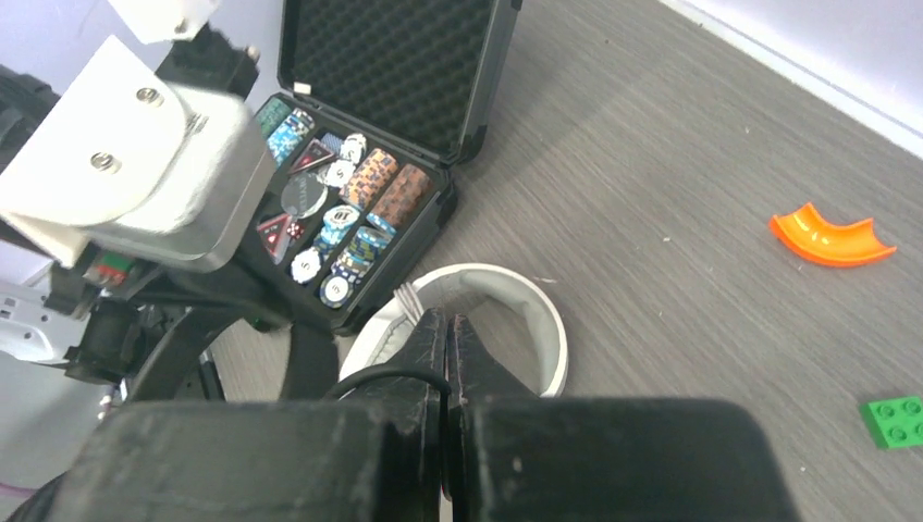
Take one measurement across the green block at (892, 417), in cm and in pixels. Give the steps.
Actual span ≈ 3.4 cm
Edges: (890, 399), (897, 448)
Apparent span = sqrt((897 - 890)^2 + (448 - 399)^2) = 49 px
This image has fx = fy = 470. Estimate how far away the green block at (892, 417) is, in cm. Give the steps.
Distance = focal length * actual span / apparent span = 470 * 3.4 / 49 = 32.6 cm
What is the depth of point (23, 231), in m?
0.118
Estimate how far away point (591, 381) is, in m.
0.429
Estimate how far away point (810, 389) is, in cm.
37.4
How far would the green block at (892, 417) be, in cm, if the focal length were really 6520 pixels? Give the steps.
Distance = focal length * actual span / apparent span = 6520 * 3.4 / 49 = 452.4 cm
